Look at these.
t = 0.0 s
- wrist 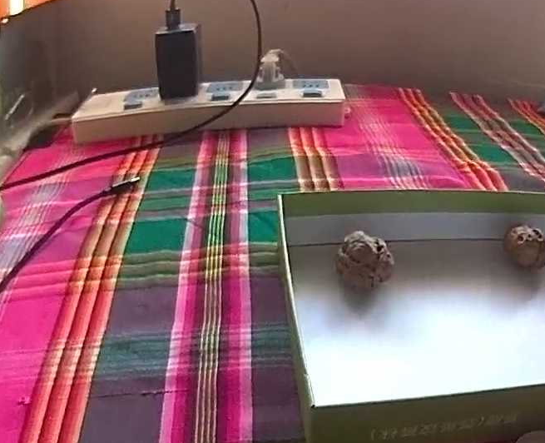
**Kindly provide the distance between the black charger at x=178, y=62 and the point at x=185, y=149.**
90 mm

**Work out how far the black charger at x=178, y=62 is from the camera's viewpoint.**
456 mm

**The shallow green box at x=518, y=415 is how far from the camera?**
164 mm

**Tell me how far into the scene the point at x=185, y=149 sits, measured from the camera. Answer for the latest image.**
433 mm

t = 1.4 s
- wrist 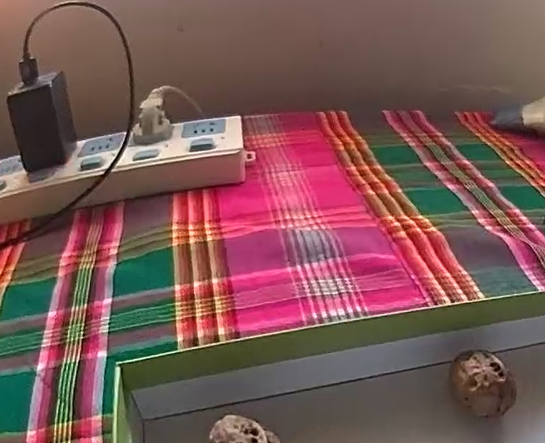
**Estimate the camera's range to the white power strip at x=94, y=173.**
353 mm

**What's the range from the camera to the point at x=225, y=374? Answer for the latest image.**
193 mm

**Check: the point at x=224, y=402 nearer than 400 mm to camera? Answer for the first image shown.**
yes

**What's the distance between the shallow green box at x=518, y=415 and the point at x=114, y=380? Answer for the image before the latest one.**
173 mm

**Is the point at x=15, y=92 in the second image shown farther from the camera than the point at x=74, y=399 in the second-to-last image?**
yes

